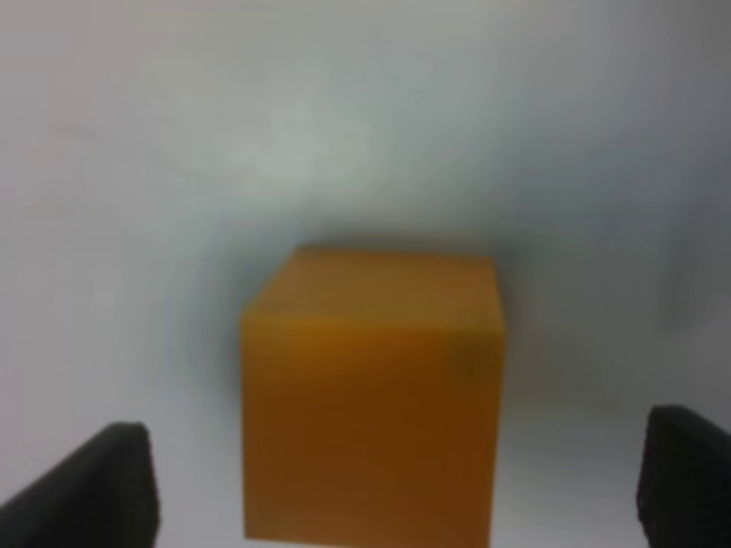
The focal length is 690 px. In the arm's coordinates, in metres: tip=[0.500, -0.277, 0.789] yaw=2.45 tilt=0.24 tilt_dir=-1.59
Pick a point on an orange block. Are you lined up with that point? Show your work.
Orange block: at (374, 351)
Going straight down, the gripper lands at: (382, 448)
Gap right in the image ~ 0.000 m
Gap up in the image ~ 0.021 m
Image right, in the arm's axes = (cos(yaw), sin(yaw)) = (cos(2.45), sin(2.45)) = (-0.770, 0.638)
Image up, in the arm's axes = (-sin(yaw), cos(yaw)) = (-0.638, -0.770)
Move = gap right * image right + gap up * image up = 0.000 * (-0.770, 0.638) + 0.021 * (-0.638, -0.770) = (-0.013, -0.016) m
New position = tip + move = (0.500, -0.277) + (-0.013, -0.016) = (0.487, -0.293) m
Distance to move = sqrt((-0.013)**2 + (-0.016)**2) = 0.021 m
Lined up (within 0.02 m)? 0.021 >= 0.02, so no
